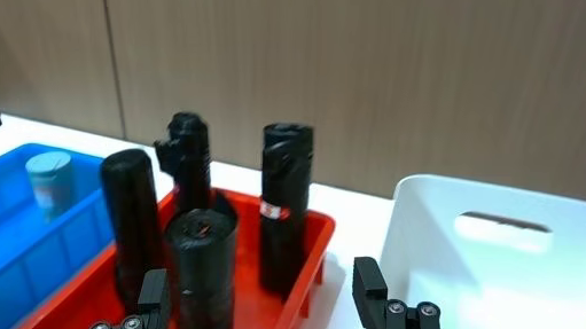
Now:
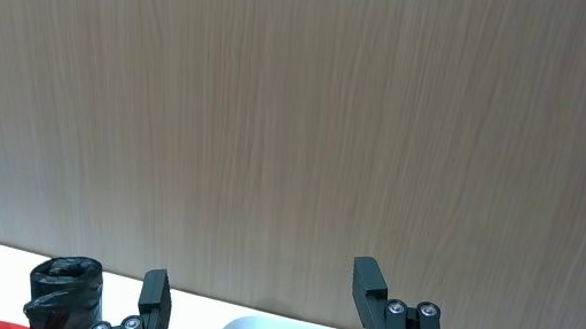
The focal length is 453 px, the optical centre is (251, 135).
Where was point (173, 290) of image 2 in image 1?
[326, 186]
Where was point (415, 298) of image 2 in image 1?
[560, 188]
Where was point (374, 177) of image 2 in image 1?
[528, 72]
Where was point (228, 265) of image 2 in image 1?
[379, 162]
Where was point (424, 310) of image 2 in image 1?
on the gripper
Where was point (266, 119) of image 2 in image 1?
[428, 24]
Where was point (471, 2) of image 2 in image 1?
out of view
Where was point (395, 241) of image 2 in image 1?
[544, 133]
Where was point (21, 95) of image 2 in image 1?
[205, 16]
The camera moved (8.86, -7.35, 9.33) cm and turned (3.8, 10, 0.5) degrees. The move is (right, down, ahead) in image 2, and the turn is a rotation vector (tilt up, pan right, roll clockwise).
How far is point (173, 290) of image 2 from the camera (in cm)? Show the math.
Match in image 1: (326, 186)
Lens distortion: small
Without the rotation = (326, 186) rotated by (-3.8, -10, -0.5) degrees = (247, 216)
Parallax in x = 247 - 173 = 74 px
Pixels from centre = 247 - 251 = -4 px
Depth = (focal length * move right - pixels from centre * move ahead) / parallax = (453 * 8.86 - (-4) * 9.33) / 74 = (4013.58 - (-37.32)) / 74 = 4050.9 / 74 = 54.7 cm
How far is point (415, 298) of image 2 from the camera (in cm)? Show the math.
Match in image 1: (560, 188)
Lens distortion: small
Without the rotation = (560, 188) rotated by (-3.8, -10, -0.5) degrees = (458, 210)
Parallax in y = 210 - 298 = -88 px
Pixels from centre = 210 - 135 = 75 px
Depth = (focal length * move down - pixels from centre * move ahead) / parallax = (453 * (-7.35) - 75 * 9.33) / (-88) = (-3329.55 - 699.75) / (-88) = -4029.3 / (-88) = 45.8 cm
